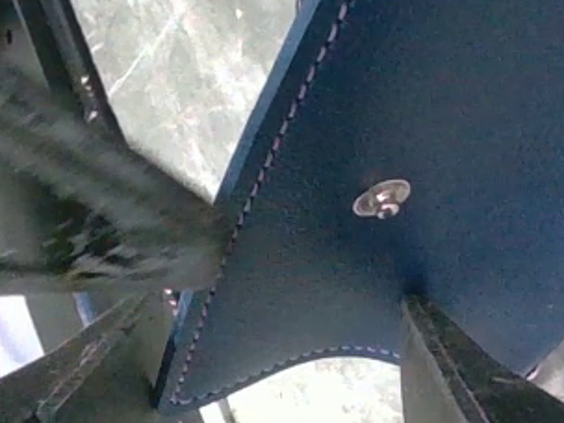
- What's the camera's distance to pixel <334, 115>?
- Approximately 94 mm
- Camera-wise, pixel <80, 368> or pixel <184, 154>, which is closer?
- Pixel <80, 368>
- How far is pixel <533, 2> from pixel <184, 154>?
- Approximately 176 mm
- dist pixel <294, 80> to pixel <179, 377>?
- Approximately 62 mm
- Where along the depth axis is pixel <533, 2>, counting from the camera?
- Approximately 87 mm
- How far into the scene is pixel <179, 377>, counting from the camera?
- Approximately 131 mm
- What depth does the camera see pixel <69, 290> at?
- Approximately 104 mm
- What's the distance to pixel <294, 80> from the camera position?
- Approximately 89 mm
